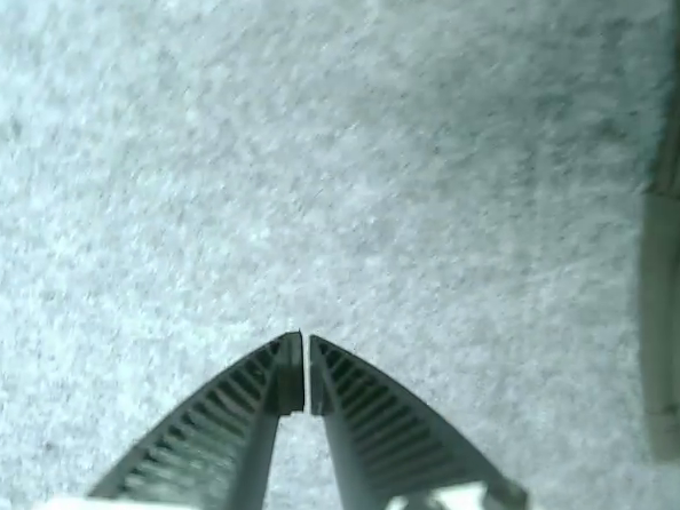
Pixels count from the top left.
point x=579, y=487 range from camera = 0.216 metres
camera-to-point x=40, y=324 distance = 0.254 metres
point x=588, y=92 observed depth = 0.190 metres
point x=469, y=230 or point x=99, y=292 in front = point x=469, y=230
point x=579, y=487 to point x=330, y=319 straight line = 0.125 metres
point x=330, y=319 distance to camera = 0.225 metres
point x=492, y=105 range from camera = 0.197 metres
